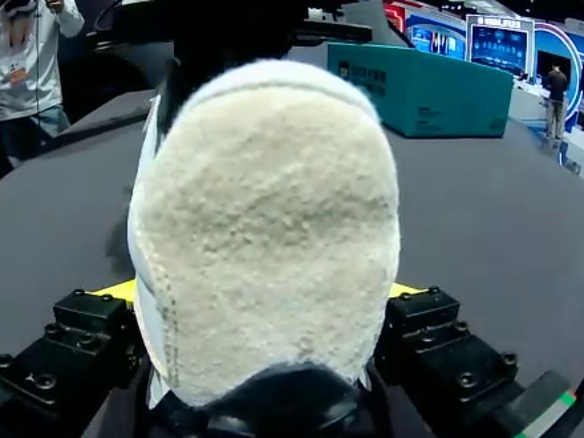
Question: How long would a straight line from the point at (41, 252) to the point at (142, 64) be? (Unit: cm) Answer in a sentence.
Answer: The estimated distance from the point at (142, 64) to the point at (41, 252) is 247 cm.

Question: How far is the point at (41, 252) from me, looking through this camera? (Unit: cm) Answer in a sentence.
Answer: Seen from the camera, the point at (41, 252) lies at a depth of 15 cm.

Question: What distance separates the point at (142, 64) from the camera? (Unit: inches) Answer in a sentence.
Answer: The point at (142, 64) is at a depth of 75 in.

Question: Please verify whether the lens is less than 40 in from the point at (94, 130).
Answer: Yes

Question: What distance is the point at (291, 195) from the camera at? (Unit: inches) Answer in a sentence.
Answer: The distance between the lens and the point at (291, 195) is 2 in.

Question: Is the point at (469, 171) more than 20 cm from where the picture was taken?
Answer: Yes

